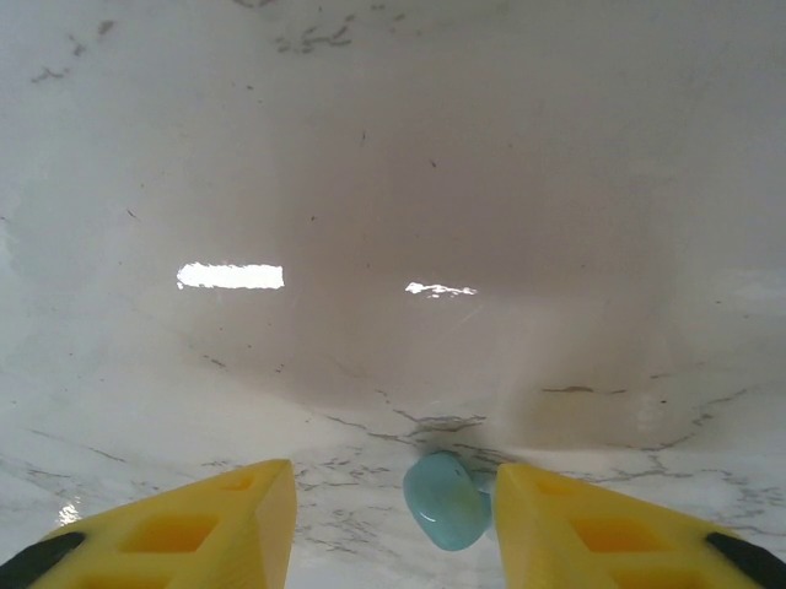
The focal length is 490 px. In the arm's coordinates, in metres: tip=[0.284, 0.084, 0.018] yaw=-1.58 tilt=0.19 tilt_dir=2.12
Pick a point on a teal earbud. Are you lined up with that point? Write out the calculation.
Teal earbud: pixel (445, 501)
Going straight down, the gripper lands at: (404, 437)
Error right in the picture: about 0.010 m
Error up in the picture: about -0.008 m
Picture right, in the arm's axes = (cos(yaw), sin(yaw)) = (cos(-1.58), sin(-1.58)) = (-0.009, -1.000)
Picture up, in the arm's axes = (-sin(yaw), cos(yaw)) = (1.000, -0.009)
Move = error right * picture right + error up * picture up = 0.010 * (-0.009, -1.000) + (-0.008) * (1.000, -0.009) = (-0.008, -0.010) m
Goal = tip + move = (0.284, 0.084) + (-0.008, -0.010) = (0.276, 0.074) m
Distance to move = sqrt((-0.008)^2 + (-0.010)^2) = 0.013 m
Lined up (within 0.02 m)? 0.013 < 0.02, so yes
